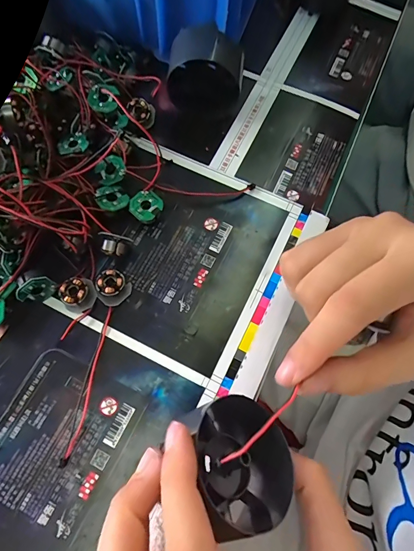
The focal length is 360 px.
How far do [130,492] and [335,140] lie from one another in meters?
0.258

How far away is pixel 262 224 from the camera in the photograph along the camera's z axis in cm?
24.2

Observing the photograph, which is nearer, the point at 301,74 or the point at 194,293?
the point at 194,293

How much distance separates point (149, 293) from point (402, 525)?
222 mm

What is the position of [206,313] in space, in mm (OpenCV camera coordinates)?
(0, 23, 220)

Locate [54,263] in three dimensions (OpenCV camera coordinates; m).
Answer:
(-0.093, -0.007, 0.221)

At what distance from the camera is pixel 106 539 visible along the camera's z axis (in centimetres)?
11.7

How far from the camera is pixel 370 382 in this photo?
15.1 centimetres

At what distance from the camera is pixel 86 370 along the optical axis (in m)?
0.205

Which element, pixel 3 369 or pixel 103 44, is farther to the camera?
pixel 103 44

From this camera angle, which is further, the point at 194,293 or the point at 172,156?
the point at 172,156

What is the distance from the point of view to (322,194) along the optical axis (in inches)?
10.12

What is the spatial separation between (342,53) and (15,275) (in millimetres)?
307

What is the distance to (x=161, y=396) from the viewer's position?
0.666 feet

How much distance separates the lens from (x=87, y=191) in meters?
0.229

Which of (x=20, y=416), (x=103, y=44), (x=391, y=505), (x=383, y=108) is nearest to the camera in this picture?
(x=20, y=416)

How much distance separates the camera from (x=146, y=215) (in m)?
0.229

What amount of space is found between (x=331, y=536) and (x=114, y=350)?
13.8cm

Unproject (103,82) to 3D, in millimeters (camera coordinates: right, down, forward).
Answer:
(-71, -132, 248)

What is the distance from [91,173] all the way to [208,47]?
0.112 meters

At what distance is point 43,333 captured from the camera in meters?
0.212

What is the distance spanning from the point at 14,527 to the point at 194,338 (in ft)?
0.420

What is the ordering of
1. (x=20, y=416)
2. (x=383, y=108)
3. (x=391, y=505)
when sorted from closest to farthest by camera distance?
(x=20, y=416) < (x=391, y=505) < (x=383, y=108)
